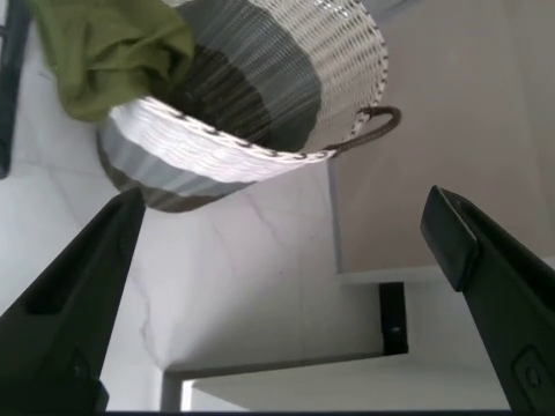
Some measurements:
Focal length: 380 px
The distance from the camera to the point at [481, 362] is 1077 mm.
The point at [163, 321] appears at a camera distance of 790 mm.
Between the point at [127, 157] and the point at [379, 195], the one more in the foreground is the point at [127, 157].
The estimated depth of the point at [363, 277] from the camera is 1136 mm.
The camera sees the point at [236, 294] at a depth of 928 mm.
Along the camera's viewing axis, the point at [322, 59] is 778 mm out.
